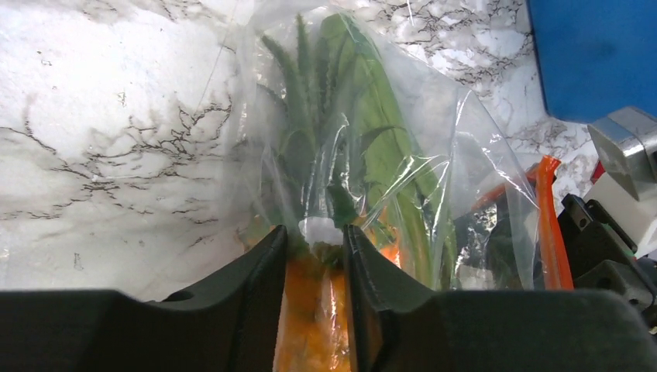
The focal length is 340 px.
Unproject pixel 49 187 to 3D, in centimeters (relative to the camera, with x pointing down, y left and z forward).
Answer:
(-0.1, 13.5, 15.9)

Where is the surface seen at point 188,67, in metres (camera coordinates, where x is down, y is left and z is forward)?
(-0.067, 0.078, 0.182)

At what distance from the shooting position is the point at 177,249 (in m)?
0.195

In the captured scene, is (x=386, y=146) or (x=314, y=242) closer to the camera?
(x=314, y=242)

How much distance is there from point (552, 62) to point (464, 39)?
0.386 feet

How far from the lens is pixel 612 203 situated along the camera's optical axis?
0.686 ft

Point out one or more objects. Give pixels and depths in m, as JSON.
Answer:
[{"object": "pineapple", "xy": [314, 310], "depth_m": 0.133}]

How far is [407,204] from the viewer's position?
7.07 inches

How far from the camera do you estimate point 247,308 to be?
0.225ft

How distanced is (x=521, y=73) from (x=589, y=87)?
6.1 cm

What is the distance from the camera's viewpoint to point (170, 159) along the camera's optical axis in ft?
0.608

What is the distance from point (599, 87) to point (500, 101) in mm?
85

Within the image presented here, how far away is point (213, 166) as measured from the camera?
0.649 feet

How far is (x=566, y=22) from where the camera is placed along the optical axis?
0.306 m

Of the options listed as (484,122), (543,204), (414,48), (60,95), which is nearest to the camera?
(60,95)

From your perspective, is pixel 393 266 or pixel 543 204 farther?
pixel 543 204

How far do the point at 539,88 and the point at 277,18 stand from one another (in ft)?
1.014

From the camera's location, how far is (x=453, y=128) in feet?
0.924
